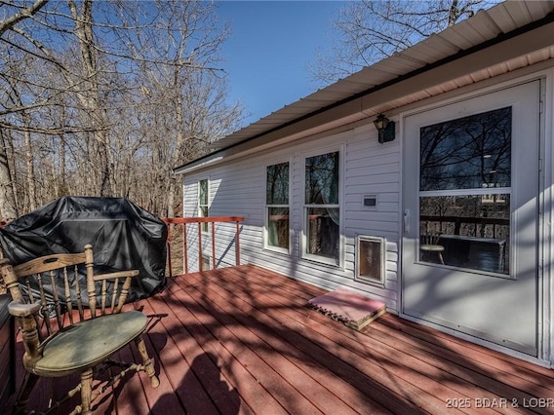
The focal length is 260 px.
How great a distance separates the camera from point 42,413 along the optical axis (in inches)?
50.3

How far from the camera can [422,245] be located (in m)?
2.53

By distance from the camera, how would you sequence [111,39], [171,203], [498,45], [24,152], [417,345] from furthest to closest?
1. [171,203]
2. [24,152]
3. [111,39]
4. [417,345]
5. [498,45]

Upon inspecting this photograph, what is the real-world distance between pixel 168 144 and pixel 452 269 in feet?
39.0

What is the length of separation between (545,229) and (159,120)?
12.1 m

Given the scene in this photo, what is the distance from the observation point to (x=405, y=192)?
263 cm

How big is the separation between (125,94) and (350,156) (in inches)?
147

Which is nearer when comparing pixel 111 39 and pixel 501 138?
pixel 501 138

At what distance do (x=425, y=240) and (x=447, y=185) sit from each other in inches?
21.4

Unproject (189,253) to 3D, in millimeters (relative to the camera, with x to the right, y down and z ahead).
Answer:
(-2772, 1464, 8158)

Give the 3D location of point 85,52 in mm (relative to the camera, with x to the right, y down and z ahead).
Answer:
(-4064, -3292, 5425)

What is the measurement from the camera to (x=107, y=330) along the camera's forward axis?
1.53m

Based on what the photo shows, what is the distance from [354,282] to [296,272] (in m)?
1.03

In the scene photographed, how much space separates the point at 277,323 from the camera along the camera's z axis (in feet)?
8.17

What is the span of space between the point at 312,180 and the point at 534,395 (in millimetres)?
2837

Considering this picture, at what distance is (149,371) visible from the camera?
5.39 feet

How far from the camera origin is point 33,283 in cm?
260

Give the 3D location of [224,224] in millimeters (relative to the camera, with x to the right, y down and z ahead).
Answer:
(-1246, 404, 6129)

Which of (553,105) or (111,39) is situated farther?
(111,39)

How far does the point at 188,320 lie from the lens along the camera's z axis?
2.54 metres

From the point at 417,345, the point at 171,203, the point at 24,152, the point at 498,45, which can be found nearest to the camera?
the point at 498,45

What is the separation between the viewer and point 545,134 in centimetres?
186

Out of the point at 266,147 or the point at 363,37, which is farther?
the point at 363,37
